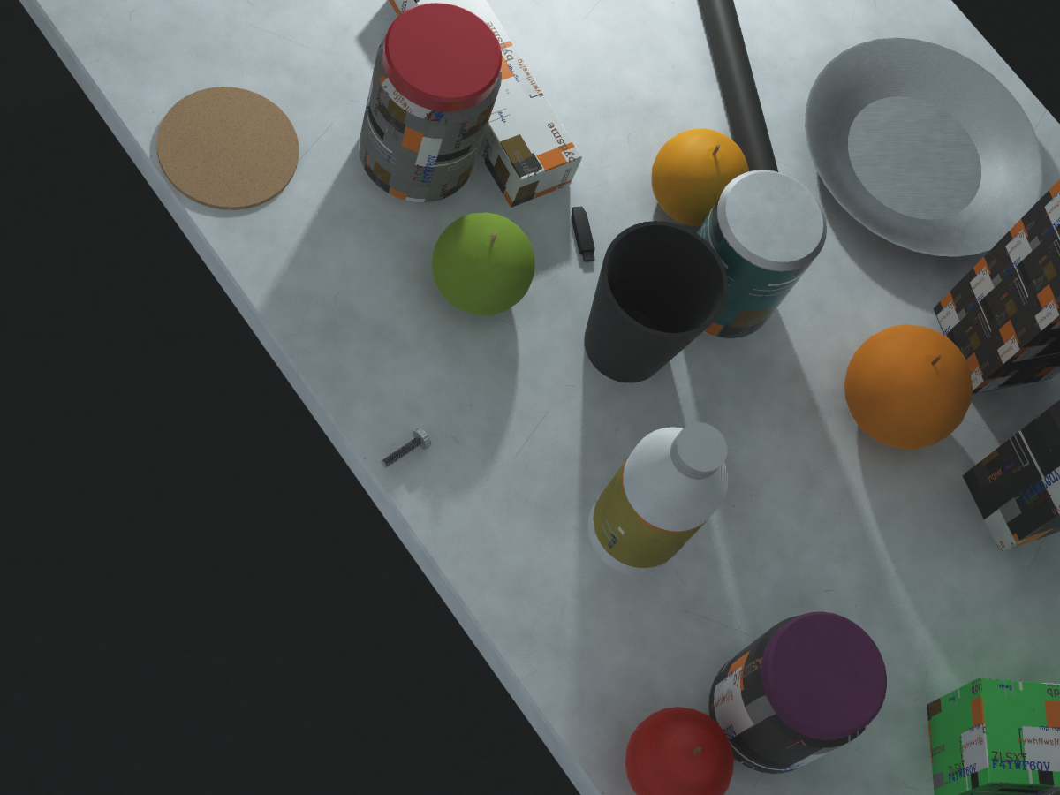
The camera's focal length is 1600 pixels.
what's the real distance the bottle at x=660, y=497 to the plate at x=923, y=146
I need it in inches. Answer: 17.2 inches
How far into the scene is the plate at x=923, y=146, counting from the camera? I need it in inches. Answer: 47.6 inches
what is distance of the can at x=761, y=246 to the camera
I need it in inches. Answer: 40.0 inches
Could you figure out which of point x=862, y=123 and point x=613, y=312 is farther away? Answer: point x=862, y=123
